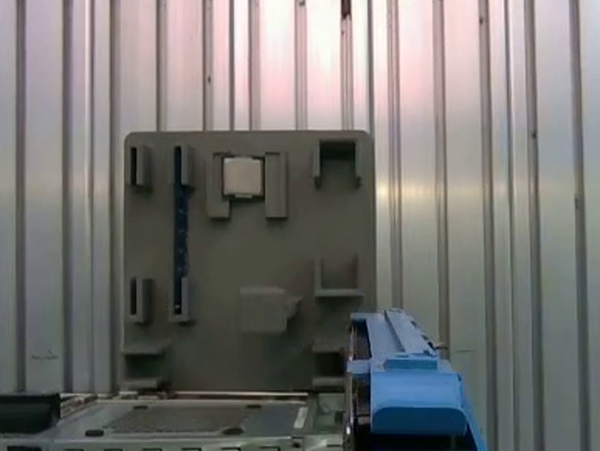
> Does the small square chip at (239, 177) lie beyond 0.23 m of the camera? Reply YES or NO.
YES
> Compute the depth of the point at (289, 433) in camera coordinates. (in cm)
around 34.9 cm
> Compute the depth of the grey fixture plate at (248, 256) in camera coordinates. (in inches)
around 20.5 in
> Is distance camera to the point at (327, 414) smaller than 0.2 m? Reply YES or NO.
NO
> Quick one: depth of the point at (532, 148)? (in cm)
around 52.6 cm
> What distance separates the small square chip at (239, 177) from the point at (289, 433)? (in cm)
around 23.7 cm
